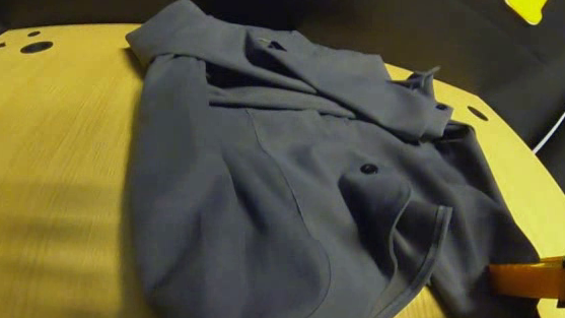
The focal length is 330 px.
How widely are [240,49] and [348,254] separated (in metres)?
0.30

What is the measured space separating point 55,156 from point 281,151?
18.6 cm

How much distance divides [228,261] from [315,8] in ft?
1.76

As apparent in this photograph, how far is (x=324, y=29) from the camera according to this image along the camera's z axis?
584mm

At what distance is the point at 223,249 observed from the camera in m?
0.16

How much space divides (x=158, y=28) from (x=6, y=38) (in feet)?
1.16

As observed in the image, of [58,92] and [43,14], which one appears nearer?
[58,92]

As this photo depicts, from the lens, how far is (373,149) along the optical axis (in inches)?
12.29

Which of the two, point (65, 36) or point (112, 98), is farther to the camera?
point (65, 36)

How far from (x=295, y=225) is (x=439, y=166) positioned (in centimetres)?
21.0

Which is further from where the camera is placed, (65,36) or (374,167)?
(65,36)

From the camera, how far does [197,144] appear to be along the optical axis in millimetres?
225

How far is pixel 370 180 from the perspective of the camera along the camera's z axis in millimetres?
241

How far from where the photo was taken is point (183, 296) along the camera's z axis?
0.439 feet

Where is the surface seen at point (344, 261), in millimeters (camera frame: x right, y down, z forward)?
(40, 69, 189)

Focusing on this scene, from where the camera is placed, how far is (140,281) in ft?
0.50

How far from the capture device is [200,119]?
0.821 ft

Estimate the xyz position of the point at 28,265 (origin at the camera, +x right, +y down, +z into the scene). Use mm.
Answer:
(-145, 67, 136)

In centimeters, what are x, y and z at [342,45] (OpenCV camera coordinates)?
(13.1, -26.2, 62.2)

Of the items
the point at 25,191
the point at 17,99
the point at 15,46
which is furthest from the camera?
the point at 15,46

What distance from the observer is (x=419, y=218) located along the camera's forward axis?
21.2 centimetres

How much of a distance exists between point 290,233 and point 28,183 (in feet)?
0.63

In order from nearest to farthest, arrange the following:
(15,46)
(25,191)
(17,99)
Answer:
1. (25,191)
2. (17,99)
3. (15,46)
